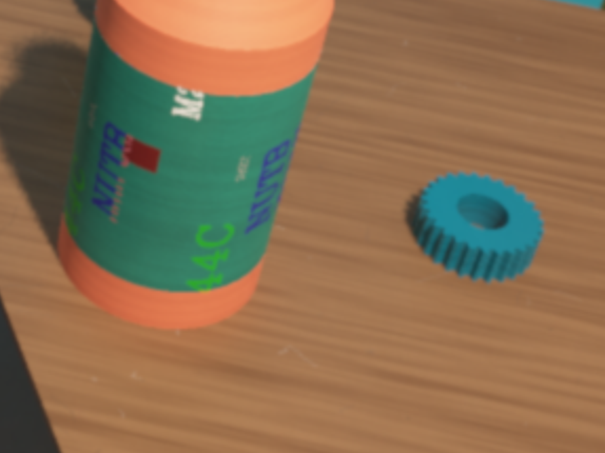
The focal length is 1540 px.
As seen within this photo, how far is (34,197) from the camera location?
0.488 meters

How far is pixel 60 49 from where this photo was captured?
55.0cm

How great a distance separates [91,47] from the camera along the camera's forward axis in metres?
0.420

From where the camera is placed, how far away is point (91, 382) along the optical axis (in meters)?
0.436

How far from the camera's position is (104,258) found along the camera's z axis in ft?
1.463
